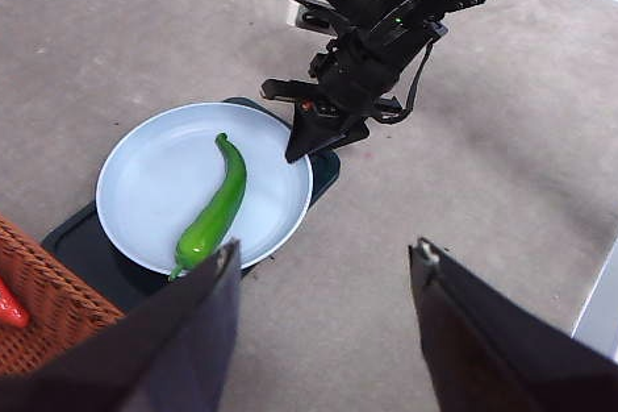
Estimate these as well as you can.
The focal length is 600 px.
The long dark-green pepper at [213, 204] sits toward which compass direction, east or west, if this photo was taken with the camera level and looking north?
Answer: west
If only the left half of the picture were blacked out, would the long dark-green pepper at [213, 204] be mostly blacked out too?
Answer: yes
